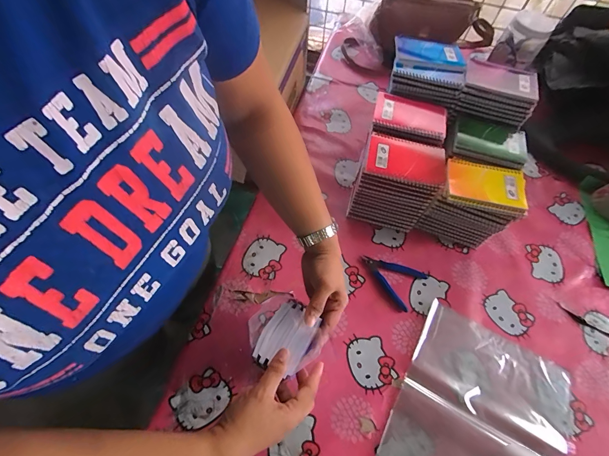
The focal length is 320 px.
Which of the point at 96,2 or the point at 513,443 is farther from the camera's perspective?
the point at 513,443

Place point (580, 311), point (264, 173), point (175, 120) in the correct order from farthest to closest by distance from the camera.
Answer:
point (580, 311) > point (264, 173) > point (175, 120)

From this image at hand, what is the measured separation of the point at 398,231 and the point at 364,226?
69 mm

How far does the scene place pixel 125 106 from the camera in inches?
7.69

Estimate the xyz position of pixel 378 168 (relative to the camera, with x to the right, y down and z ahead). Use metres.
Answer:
(0.123, -0.099, 0.530)

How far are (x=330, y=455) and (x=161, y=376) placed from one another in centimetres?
43.4

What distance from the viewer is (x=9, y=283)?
0.170 meters

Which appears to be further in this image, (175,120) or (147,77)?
(175,120)

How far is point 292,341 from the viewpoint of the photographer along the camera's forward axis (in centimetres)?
41.5

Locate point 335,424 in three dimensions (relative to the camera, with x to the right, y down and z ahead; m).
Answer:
(0.047, 0.298, 0.485)

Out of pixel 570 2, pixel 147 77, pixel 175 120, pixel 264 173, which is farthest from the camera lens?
pixel 570 2

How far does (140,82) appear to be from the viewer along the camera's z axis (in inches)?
8.00

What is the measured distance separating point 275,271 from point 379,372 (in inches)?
9.75

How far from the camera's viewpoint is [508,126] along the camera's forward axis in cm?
62.6

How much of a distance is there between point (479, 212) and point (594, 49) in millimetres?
583

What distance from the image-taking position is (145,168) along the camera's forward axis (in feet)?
0.717

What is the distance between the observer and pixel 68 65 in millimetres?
170

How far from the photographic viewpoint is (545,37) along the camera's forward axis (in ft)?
2.519

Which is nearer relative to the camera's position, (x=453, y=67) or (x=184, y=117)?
(x=184, y=117)

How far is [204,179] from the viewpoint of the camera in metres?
0.261

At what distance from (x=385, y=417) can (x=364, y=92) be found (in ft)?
2.412

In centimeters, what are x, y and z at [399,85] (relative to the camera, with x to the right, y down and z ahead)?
(18.7, -27.9, 62.6)

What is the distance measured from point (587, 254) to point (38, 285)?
84.7 cm
